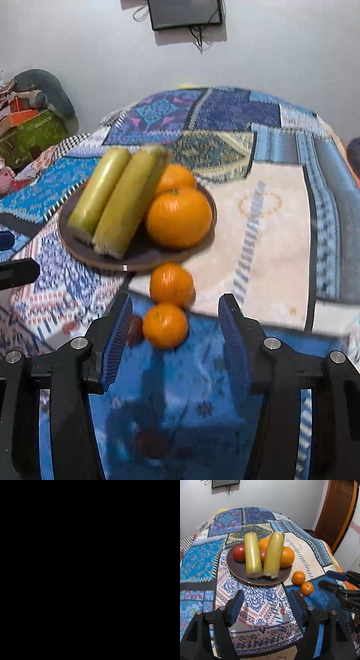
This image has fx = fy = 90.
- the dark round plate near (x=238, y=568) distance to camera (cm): 20.8
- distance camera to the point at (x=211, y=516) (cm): 86.7
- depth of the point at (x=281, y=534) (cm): 18.9
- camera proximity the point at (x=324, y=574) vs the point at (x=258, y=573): point at (x=258, y=573)
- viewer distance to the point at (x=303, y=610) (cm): 6.8
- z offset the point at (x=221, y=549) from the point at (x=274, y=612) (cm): 11.8
